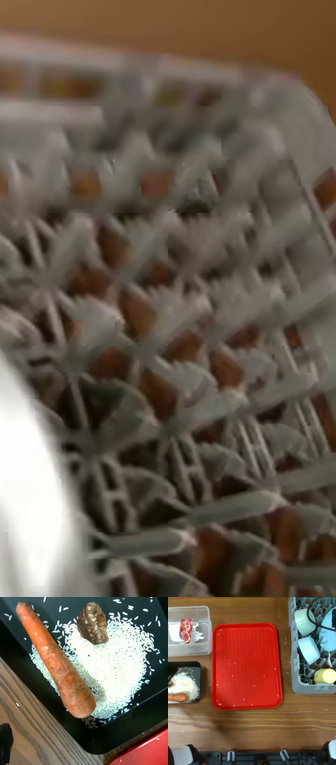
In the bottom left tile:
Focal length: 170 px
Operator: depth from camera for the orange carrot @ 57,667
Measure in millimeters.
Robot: The orange carrot @ 57,667 sits about 178 mm away.
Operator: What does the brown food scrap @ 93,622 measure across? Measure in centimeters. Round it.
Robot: The brown food scrap @ 93,622: about 3 cm.
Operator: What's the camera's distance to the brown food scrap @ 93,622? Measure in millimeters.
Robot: It's roughly 161 mm from the lens.
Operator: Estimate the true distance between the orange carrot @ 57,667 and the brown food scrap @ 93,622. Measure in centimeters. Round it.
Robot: ~6 cm
